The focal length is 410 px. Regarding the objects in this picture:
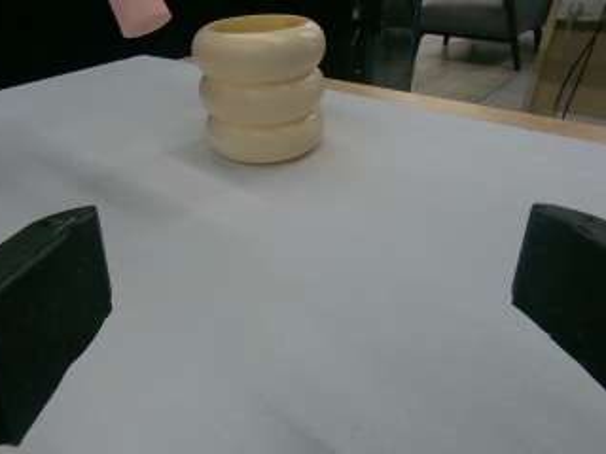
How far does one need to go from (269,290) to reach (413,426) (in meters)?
0.10

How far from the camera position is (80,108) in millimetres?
470

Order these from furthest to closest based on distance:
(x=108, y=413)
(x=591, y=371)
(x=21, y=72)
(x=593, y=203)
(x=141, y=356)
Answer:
(x=21, y=72)
(x=593, y=203)
(x=141, y=356)
(x=108, y=413)
(x=591, y=371)

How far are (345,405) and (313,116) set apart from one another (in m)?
0.23

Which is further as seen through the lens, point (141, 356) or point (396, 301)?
point (396, 301)

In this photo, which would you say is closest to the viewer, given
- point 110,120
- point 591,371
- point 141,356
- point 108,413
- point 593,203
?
point 591,371

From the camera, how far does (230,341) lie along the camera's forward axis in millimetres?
190

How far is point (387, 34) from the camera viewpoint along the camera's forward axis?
1670mm

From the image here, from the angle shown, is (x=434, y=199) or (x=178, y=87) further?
(x=178, y=87)

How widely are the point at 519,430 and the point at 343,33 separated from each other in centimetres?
157.7

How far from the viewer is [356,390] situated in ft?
0.55

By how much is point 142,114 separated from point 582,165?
415 millimetres

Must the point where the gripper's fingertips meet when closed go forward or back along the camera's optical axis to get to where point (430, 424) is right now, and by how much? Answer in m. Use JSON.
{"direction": "forward", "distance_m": 0.044}

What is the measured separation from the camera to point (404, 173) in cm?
31.9

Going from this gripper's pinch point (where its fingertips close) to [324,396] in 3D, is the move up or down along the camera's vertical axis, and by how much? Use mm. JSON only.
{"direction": "down", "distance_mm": 62}

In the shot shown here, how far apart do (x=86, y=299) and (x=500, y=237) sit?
0.23m

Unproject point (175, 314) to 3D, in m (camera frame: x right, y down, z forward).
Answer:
(-0.064, 0.044, 0.204)

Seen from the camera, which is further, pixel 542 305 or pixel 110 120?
pixel 110 120

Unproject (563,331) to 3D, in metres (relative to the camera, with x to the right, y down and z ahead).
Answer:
(0.051, 0.020, 0.082)

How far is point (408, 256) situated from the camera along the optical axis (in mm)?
238

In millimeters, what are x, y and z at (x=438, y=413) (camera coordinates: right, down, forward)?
(52, 72, 160)

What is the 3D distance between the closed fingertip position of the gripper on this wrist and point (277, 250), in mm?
134

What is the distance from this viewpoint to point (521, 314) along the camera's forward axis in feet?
0.66

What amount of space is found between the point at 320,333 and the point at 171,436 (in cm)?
7.6

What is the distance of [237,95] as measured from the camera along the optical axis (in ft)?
0.98

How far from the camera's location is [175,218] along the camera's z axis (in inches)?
10.81

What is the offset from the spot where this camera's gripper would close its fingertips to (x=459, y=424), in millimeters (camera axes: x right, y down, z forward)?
(55, 68, 44)
